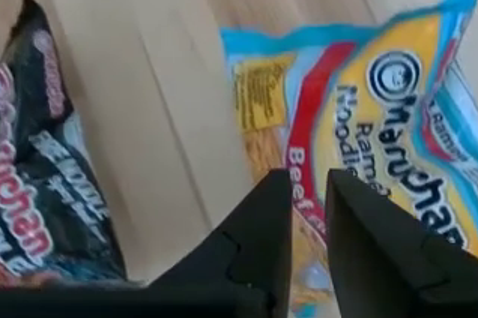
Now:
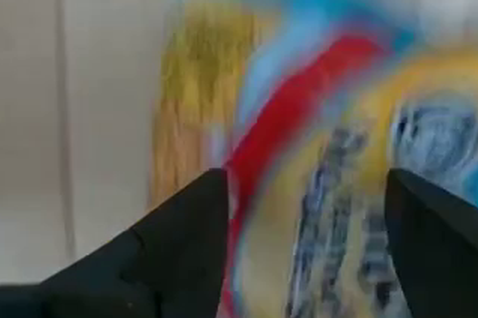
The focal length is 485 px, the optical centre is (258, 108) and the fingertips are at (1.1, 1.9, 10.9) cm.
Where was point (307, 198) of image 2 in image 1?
[338, 128]
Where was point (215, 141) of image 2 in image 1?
[281, 130]
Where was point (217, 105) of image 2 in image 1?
[275, 111]
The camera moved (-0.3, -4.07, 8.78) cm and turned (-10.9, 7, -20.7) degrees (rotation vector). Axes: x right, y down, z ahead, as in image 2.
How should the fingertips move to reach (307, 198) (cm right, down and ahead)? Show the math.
In image 1: (338, 128)
Lens distortion: small
Corrected for the turn = (338, 128) rotated by (10.9, -7, 20.7) degrees = (284, 54)
Parallax in y = 54 − 198 = -144 px
Pixels from centre = 54 − 108 = -54 px
Depth = (focal length × move down − pixels from centre × move ahead) / parallax = (485 × (-4.07) − (-54) × 8.78) / (-144) = (-1973.95 − (-474.12)) / (-144) = -1499.83 / (-144) = 10.4 cm
Right of the camera = (x − centre x) × depth / focal length = (307 − 258) × 10.4 / 485 = 1.1 cm
Down from the camera = (y − centre y) × depth / focal length = (198 − 108) × 10.4 / 485 = 1.9 cm
From the fingertips = (right, down, depth) − fingertips = (1.1, 1.9, 10.4) − (1.1, 1.9, 10.9) = (0.0, 0.0, -0.5) cm
Between the fingers? yes
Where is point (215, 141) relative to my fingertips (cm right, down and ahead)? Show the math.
In image 1: (281, 130)
Lens distortion: small
Corrected for the turn = (281, 130) rotated by (10.9, -7, 20.7) degrees = (230, 35)
Parallax in y = 35 − 141 = -106 px
Pixels from centre = 35 − 108 = -73 px
Depth = (focal length × move down − pixels from centre × move ahead) / parallax = (485 × (-4.07) − (-73) × 8.78) / (-106) = (-1973.95 − (-640.94)) / (-106) = -1333.01 / (-106) = 12.6 cm
Right of the camera = (x − centre x) × depth / focal length = (215 − 258) × 12.6 / 485 = -1.1 cm
Down from the camera = (y − centre y) × depth / focal length = (141 − 108) × 12.6 / 485 = 0.9 cm
From the fingertips = (right, down, depth) − fingertips = (-1.1, 0.9, 12.6) − (1.1, 1.9, 10.9) = (-2.2, -1.0, 1.7) cm
Between the fingers? no
